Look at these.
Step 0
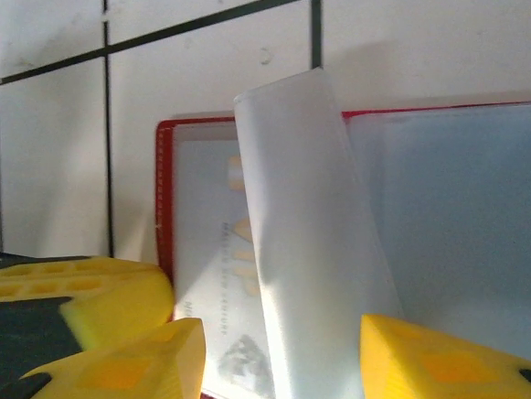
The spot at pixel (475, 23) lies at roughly 3.5 in from the camera.
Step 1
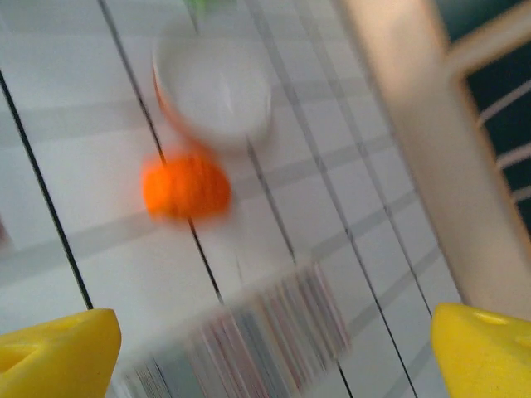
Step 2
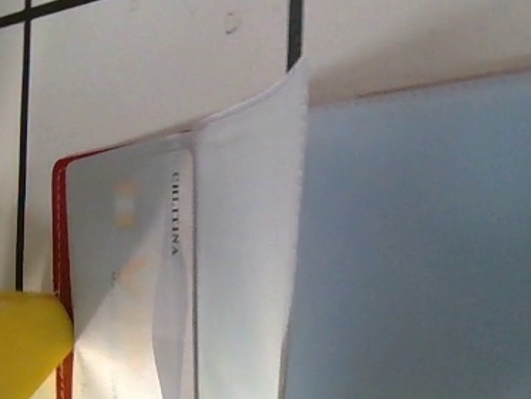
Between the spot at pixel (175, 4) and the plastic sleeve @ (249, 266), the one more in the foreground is the plastic sleeve @ (249, 266).
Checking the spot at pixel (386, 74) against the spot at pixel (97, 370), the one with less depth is the spot at pixel (386, 74).
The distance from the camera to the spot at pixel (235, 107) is 5.5 in.
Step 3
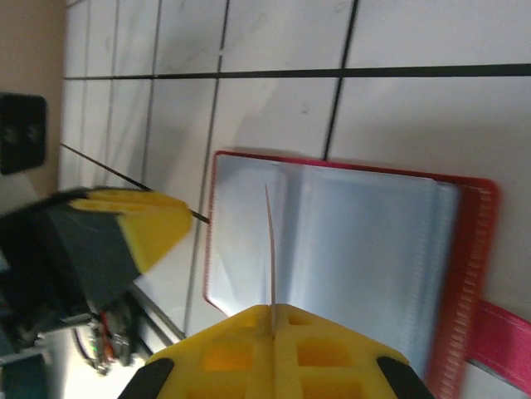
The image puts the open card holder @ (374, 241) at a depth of 5.4 in.
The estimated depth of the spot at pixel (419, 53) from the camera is 5.0 in.
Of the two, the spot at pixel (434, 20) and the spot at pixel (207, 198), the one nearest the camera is the spot at pixel (434, 20).
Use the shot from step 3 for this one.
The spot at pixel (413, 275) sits 4.9 in from the camera.
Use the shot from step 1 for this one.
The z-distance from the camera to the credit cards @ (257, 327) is 10.0 in.
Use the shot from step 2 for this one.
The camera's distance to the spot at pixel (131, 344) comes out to 5.7 in.
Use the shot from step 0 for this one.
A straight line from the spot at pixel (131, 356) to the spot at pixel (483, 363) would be 2.6 in long.
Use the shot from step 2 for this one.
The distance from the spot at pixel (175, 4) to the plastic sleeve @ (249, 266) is 2.9 in.
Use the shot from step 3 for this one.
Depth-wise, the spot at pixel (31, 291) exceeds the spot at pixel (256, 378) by 4.2 in.
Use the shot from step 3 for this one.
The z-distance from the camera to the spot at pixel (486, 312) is 4.4 in.
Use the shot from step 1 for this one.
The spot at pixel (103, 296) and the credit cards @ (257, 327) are 4.8 in apart.
